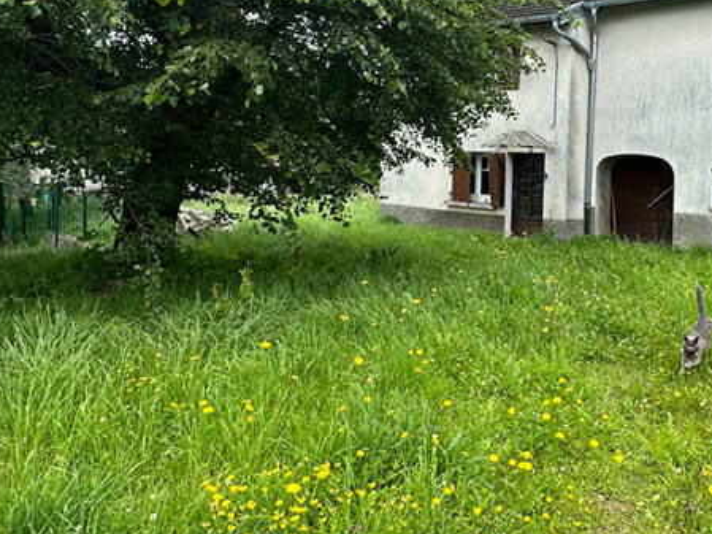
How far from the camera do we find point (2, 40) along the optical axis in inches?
231

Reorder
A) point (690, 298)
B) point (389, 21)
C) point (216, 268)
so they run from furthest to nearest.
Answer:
1. point (216, 268)
2. point (690, 298)
3. point (389, 21)

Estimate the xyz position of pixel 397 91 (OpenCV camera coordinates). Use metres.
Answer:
(0.41, -1.55, 5.23)

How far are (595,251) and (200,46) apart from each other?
7.04 m

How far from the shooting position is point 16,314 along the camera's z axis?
6.11 meters

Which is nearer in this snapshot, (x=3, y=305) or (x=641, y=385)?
(x=641, y=385)

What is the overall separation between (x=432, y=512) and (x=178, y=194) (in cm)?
479

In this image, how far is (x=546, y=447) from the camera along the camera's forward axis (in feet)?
12.1

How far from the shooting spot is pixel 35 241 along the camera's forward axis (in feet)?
39.6

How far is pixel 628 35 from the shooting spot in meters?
10.9

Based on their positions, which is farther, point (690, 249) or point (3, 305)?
point (690, 249)

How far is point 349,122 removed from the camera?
6.69 meters

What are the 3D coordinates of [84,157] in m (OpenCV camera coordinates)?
(-2.18, -1.00, 5.81)

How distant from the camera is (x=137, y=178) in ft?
20.6

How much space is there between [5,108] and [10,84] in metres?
0.23

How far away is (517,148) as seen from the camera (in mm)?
12611

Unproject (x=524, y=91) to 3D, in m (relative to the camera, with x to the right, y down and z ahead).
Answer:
(3.77, -3.90, 12.69)

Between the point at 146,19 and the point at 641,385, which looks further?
the point at 146,19

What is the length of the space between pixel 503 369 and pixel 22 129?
4.32 metres

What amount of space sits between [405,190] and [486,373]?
11839 millimetres

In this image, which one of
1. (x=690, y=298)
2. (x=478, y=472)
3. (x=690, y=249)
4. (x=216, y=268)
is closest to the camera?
(x=478, y=472)

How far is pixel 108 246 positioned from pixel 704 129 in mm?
9772

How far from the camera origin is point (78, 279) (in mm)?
7616
